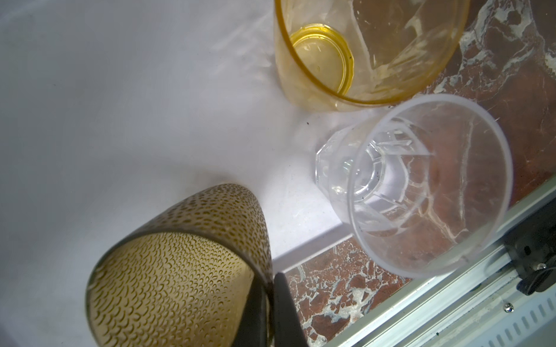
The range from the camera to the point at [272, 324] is 75 mm.
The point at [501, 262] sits 220 mm from the camera.
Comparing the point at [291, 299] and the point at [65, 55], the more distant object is the point at [65, 55].
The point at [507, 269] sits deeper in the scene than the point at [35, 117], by 70 mm.
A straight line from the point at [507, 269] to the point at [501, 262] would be 12 mm long.
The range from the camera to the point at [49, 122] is 154 mm.
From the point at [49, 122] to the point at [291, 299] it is 218 mm.
